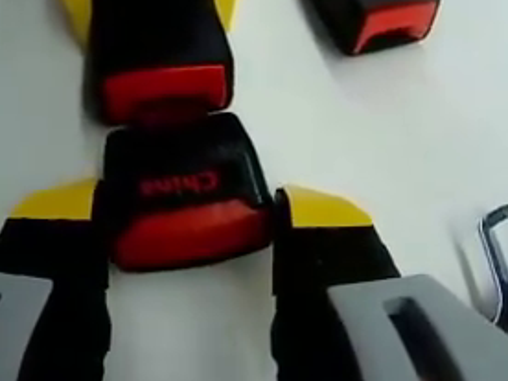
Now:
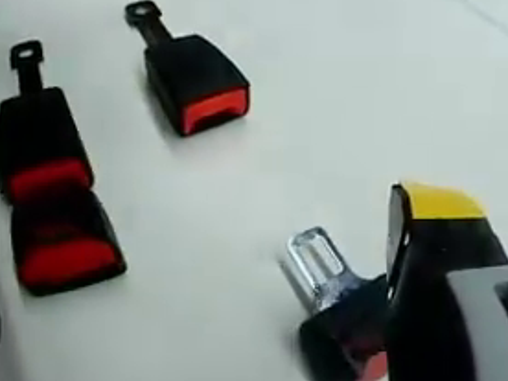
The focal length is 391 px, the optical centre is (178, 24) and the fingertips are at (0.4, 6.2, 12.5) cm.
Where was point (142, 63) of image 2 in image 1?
out of view
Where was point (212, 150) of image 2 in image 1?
[383, 79]
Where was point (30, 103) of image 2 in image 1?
out of view
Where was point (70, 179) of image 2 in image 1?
[199, 96]
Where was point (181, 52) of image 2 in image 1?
out of view
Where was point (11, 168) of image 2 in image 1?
[110, 66]
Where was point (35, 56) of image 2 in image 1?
out of view
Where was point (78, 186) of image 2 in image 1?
[209, 110]
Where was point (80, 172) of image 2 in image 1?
[214, 84]
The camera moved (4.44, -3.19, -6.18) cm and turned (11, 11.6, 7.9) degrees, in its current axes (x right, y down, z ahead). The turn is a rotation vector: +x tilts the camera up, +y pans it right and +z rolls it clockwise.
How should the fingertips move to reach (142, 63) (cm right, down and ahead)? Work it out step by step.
In image 1: out of view, so can't triangulate
Estimated depth ≈ 30.0 cm
Right of the camera = (x - centre x) * depth / focal length = (142 - 178) * 30.0 / 391 = -2.8 cm
Down from the camera = (y - centre y) * depth / focal length = (63 - 24) * 30.0 / 391 = 3.0 cm
From the fingertips = (right, down, depth) - fingertips = (-2.8, 3.0, 30.0) - (0.4, 6.2, 12.5) = (-3.2, -3.2, 17.5) cm
Is that point where the fingertips would close? no
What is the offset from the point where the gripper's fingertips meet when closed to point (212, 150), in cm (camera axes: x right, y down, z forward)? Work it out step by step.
In image 1: (383, 79)
Lens distortion: too large to triangulate
Estimated depth ≈ 23.0 cm
Right of the camera ≈ 2.1 cm
Down from the camera ≈ 7.7 cm
From the fingertips = (right, down, depth) - fingertips = (2.1, 7.7, 23.0) - (0.4, 6.2, 12.5) = (1.7, 1.5, 10.5) cm
Is that point where the fingertips would close? no
